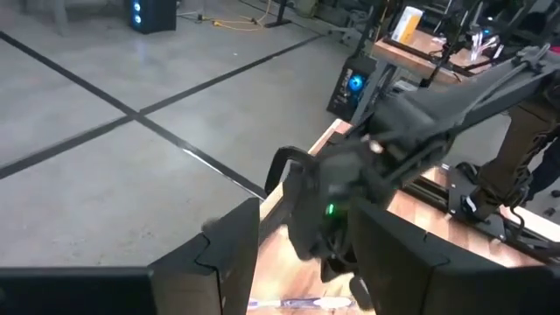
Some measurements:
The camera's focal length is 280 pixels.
**Question:** How much distance separates the camera from the point at [234, 114]?
**Answer:** About 2.30m.

**Question:** distance from the point at [453, 79] to the point at [234, 114]?
**Answer:** About 1.54m.

**Question:** Please report the distance between the lens and the point at [52, 19].
**Answer:** About 2.76m.

**Question:** Does the point at [453, 79] fall at a range of less than 3m from the camera? (yes/no)
**Answer:** Yes.

**Question:** How far would I have to move to get from the point at [39, 40] to the point at [52, 19] in a straight line?
**Answer:** About 0.51m.

